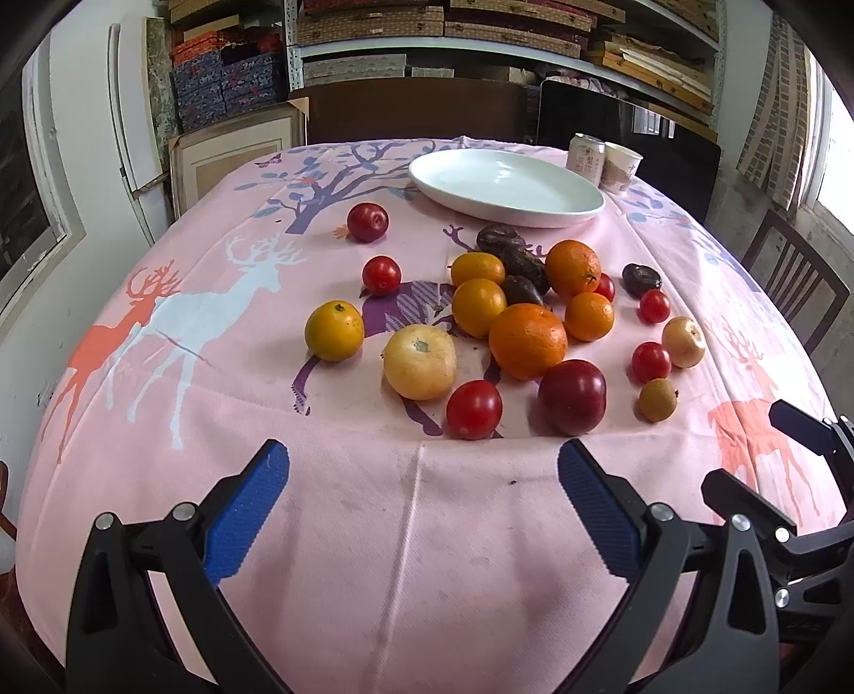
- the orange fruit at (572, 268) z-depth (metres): 0.211
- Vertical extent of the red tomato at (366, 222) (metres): 0.030
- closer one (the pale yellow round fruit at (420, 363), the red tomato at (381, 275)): pale yellow round fruit
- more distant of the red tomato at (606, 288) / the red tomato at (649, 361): red tomato at (606, 288)
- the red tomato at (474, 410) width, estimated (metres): 0.028
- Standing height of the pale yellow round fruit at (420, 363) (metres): 0.027
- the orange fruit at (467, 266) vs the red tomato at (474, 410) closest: red tomato
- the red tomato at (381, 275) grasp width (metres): 0.029
